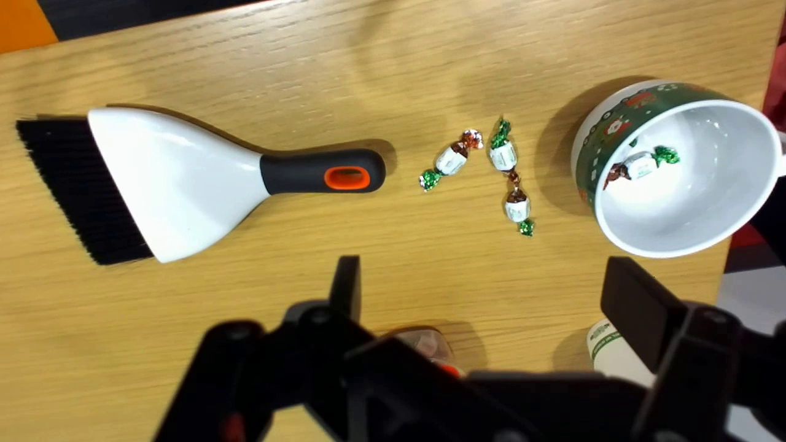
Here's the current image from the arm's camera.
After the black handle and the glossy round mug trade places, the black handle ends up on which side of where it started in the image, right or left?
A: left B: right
B
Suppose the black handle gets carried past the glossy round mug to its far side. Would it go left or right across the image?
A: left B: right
B
